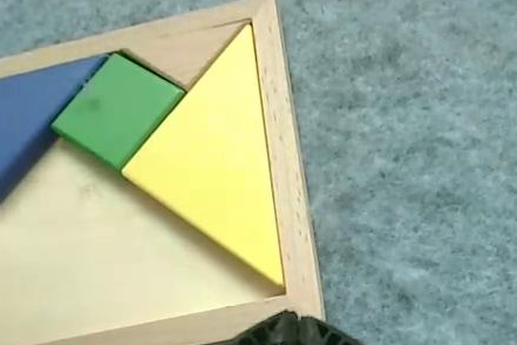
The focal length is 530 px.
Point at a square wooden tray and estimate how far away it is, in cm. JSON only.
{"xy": [76, 276], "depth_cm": 16.9}
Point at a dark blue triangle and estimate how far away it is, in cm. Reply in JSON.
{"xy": [24, 103], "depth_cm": 18.7}
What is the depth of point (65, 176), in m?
0.183
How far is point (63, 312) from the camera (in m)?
0.166
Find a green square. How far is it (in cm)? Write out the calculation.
Location: (126, 100)
Edges: (84, 148), (148, 72)
Size in pixels = sqrt((148 - 84)^2 + (148 - 72)^2) = 99 px
Actual size: about 3.4 cm
Distance = focal length * actual size / size in pixels = 530 * 3.4 / 99 = 18.2 cm
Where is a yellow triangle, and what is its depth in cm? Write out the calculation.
Location: (204, 164)
Edges: (123, 172), (266, 155)
Size in pixels = sqrt((266 - 123)^2 + (172 - 155)^2) = 144 px
Actual size: about 4.7 cm
Distance = focal length * actual size / size in pixels = 530 * 4.7 / 144 = 17.3 cm
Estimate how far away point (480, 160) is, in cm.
16.4
